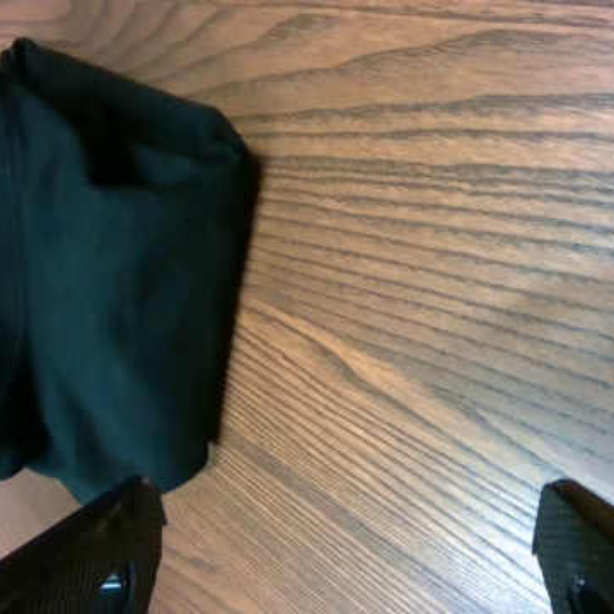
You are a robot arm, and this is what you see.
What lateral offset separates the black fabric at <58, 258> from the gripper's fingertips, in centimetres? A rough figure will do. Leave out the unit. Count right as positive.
-12

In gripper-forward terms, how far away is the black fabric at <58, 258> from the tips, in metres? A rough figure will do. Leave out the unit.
0.13

